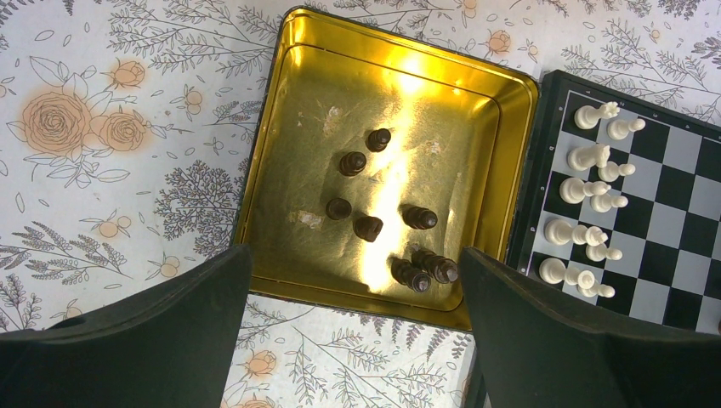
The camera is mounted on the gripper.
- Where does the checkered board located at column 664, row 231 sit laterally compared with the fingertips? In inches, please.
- right by 9.7 in
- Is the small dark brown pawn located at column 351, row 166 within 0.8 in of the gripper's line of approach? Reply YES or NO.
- NO
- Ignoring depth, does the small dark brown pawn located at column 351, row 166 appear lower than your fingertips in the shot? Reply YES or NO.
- NO
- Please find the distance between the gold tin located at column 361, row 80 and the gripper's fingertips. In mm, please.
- approx. 160 mm
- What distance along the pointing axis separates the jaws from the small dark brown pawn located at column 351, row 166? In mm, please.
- approx. 86 mm
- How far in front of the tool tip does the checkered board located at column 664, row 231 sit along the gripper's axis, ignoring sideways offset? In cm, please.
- approx. 9.2 cm
